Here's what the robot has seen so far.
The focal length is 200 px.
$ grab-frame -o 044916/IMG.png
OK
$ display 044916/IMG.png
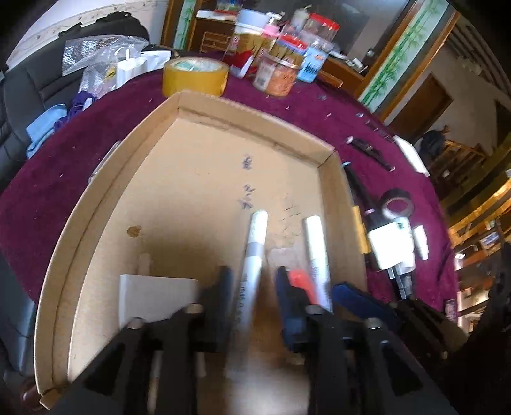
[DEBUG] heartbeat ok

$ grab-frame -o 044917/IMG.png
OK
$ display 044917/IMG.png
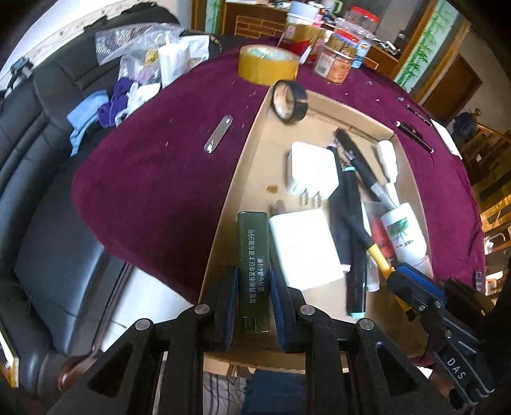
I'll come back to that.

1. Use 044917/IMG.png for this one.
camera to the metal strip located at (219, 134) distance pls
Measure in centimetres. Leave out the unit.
21.0
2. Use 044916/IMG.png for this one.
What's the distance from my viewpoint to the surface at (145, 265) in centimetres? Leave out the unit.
12.1
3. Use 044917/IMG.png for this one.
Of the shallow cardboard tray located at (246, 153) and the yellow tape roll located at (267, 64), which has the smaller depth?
shallow cardboard tray
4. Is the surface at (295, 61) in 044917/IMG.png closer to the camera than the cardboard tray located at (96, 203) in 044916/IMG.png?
Nope.
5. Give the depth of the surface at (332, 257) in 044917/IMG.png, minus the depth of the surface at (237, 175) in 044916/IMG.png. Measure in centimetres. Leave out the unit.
-5.7
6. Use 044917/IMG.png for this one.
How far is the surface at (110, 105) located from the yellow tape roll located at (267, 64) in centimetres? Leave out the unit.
79.0
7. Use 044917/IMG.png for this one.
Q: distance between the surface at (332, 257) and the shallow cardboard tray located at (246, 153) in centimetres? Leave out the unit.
11.0
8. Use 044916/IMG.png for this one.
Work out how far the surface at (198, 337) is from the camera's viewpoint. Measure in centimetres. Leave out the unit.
6.9
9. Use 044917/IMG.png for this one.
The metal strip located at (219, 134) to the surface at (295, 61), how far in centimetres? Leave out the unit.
21.7
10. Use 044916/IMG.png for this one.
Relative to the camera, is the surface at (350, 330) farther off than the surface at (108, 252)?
Nope.
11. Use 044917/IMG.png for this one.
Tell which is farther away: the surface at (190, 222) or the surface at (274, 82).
surface at (274, 82)
